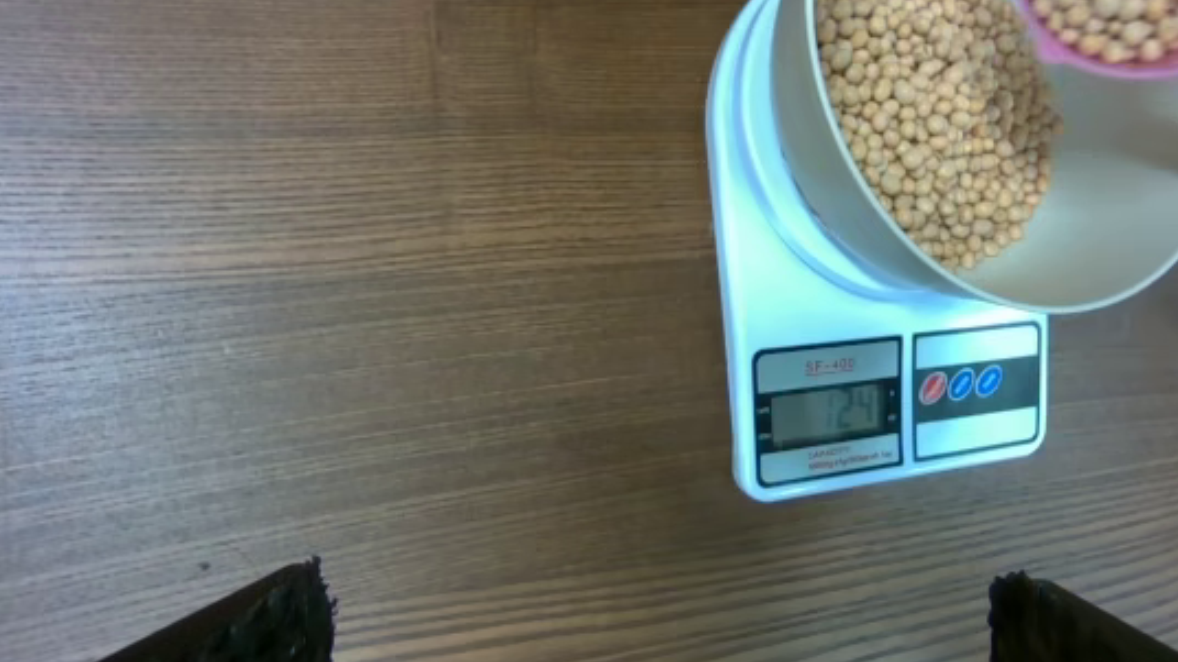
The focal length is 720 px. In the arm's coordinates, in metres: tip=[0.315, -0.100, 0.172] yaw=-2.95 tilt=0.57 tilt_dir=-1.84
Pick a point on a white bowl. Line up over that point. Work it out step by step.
White bowl: at (1143, 148)
Spot straight below the gripper: (543, 464)
Error right in the picture: about 0.212 m
Error up in the picture: about 0.120 m
Picture right, in the arm's axes = (cos(yaw), sin(yaw)) = (cos(-2.95), sin(-2.95)) = (-0.982, -0.190)
Picture up, in the arm's axes = (-sin(yaw), cos(yaw)) = (0.190, -0.982)
Move = error right * picture right + error up * picture up = 0.212 * (-0.982, -0.190) + 0.120 * (0.190, -0.982) = (-0.185, -0.158) m
New position = tip + move = (0.315, -0.100) + (-0.185, -0.158) = (0.130, -0.258) m
Length of the move = sqrt((-0.185)^2 + (-0.158)^2) = 0.243 m
Lined up before moving (within 0.02 m)? 0.243 >= 0.02, so no
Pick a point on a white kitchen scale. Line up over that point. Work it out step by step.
White kitchen scale: at (884, 372)
Spot straight below the gripper: (543, 464)
Error right in the picture: about 0.136 m
Error up in the picture: about 0.037 m
Picture right, in the arm's axes = (cos(yaw), sin(yaw)) = (cos(-2.95), sin(-2.95)) = (-0.982, -0.190)
Picture up, in the arm's axes = (-sin(yaw), cos(yaw)) = (0.190, -0.982)
Move = error right * picture right + error up * picture up = 0.136 * (-0.982, -0.190) + 0.037 * (0.190, -0.982) = (-0.127, -0.062) m
New position = tip + move = (0.315, -0.100) + (-0.127, -0.062) = (0.188, -0.162) m
Length of the move = sqrt((-0.127)^2 + (-0.062)^2) = 0.141 m
Lined up before moving (within 0.02 m)? 0.141 >= 0.02, so no
